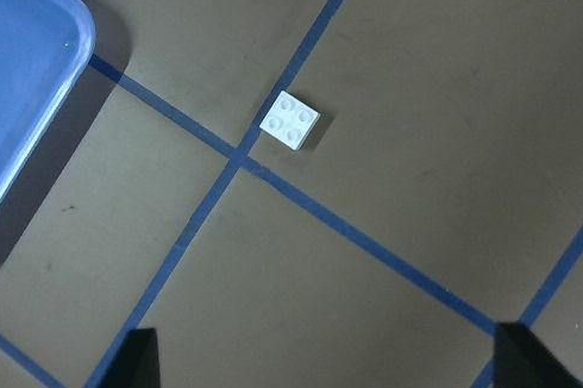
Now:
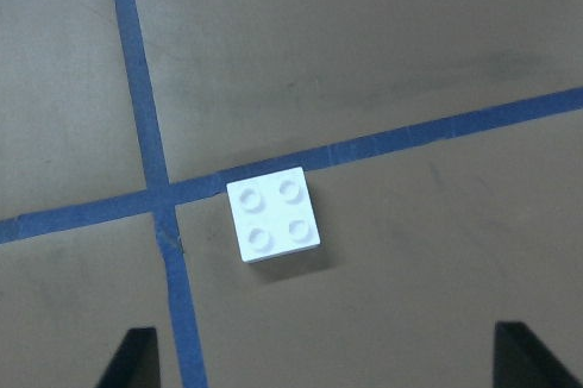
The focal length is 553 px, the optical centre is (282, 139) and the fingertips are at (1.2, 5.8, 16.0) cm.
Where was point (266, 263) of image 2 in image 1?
[306, 142]
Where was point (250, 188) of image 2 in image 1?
[270, 119]
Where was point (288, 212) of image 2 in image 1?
[294, 113]
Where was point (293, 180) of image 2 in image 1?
[283, 99]
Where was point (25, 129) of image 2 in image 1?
[155, 183]
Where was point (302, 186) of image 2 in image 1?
[289, 97]
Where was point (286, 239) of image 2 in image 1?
[303, 125]
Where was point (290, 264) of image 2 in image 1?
[316, 133]
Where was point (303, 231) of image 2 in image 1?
[307, 115]
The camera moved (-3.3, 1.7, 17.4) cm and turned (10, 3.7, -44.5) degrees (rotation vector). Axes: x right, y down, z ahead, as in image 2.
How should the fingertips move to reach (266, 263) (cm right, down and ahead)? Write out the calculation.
Match in image 1: (306, 142)
Lens distortion: small
Corrected for the turn = (306, 142) rotated by (-10, -3.7, 44.5) degrees = (229, 233)
Parallax in x = 229 - 266 = -37 px
Pixels from centre = 229 - 282 = -53 px
Depth = (focal length * move right - pixels from centre * move ahead) / parallax = (553 * (-3.3) - (-53) * 17.4) / (-37) = (-1824.9 - (-922.2)) / (-37) = -902.7 / (-37) = 24.4 cm
Right of the camera = (x - centre x) * depth / focal length = (266 - 282) * 24.4 / 553 = -0.7 cm
Down from the camera = (y - centre y) * depth / focal length = (263 - 139) * 24.4 / 553 = 5.5 cm
From the fingertips = (right, down, depth) - fingertips = (-0.7, 5.5, 24.4) - (1.2, 5.8, 16.0) = (-1.9, -0.3, 8.4) cm
Between the fingers? no
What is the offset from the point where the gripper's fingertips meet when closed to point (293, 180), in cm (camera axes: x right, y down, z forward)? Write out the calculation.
Match in image 1: (283, 99)
Lens distortion: small
Corrected for the turn = (283, 99) rotated by (-10, -3.7, 44.5) degrees = (243, 185)
Parallax in x = 243 - 293 = -50 px
Pixels from centre = 243 - 282 = -39 px
Depth = (focal length * move right - pixels from centre * move ahead) / parallax = (553 * (-3.3) - (-39) * 17.4) / (-50) = (-1824.9 - (-678.6)) / (-50) = -1146.3 / (-50) = 22.9 cm
Right of the camera = (x - centre x) * depth / focal length = (293 - 282) * 22.9 / 553 = 0.5 cm
Down from the camera = (y - centre y) * depth / focal length = (180 - 139) * 22.9 / 553 = 1.7 cm
From the fingertips = (right, down, depth) - fingertips = (0.5, 1.7, 22.9) - (1.2, 5.8, 16.0) = (-0.7, -4.1, 6.9) cm
Between the fingers? no
